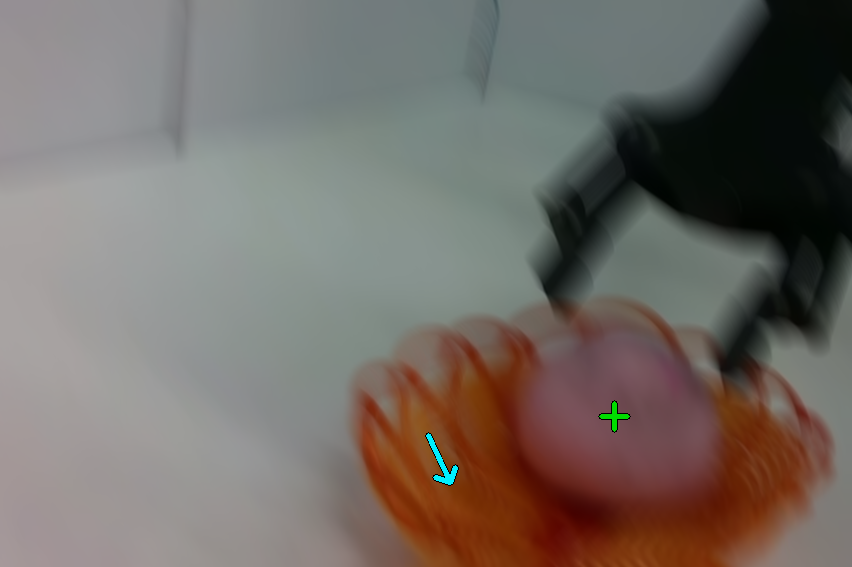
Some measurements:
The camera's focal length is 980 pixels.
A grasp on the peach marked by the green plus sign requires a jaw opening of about 60 mm.
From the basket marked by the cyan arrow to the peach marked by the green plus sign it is 51 mm.
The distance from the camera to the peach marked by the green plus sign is 278 mm.
